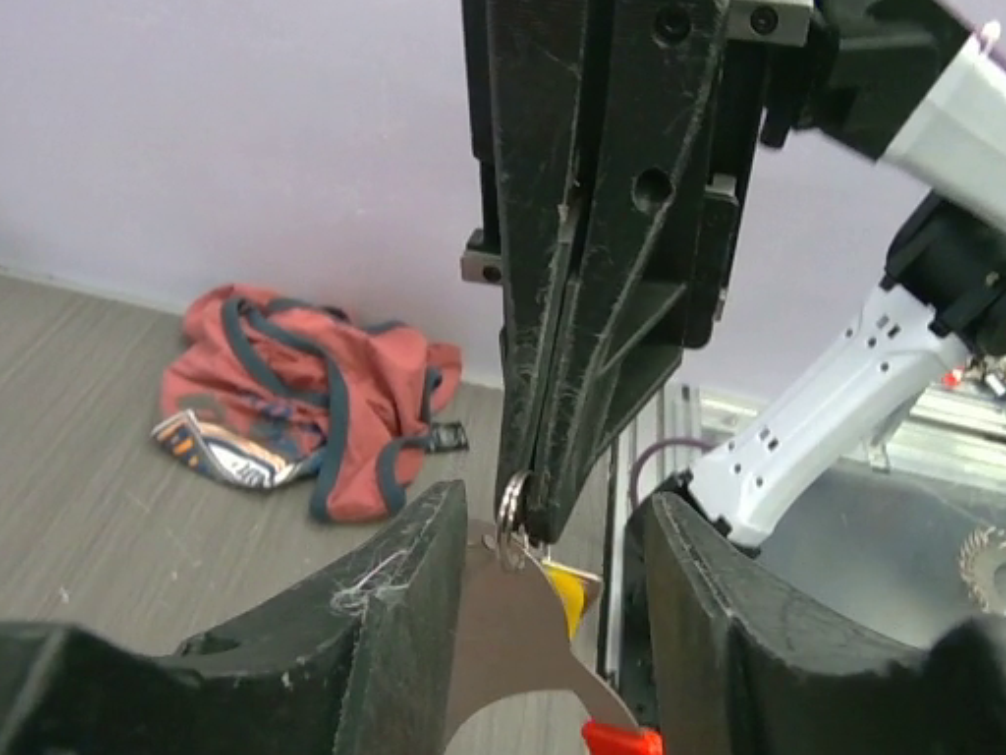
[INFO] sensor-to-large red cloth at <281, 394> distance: 68.3cm
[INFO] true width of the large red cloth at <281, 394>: 22.9cm
